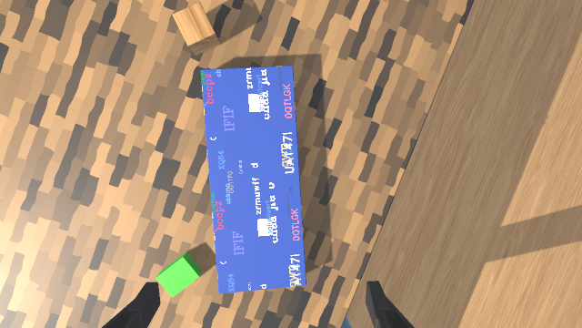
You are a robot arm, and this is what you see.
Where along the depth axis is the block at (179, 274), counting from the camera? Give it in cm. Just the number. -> 30.1
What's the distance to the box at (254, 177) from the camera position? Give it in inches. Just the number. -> 11.5
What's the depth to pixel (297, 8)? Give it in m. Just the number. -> 0.309
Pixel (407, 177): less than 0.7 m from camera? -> Nope
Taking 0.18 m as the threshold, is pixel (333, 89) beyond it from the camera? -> Yep
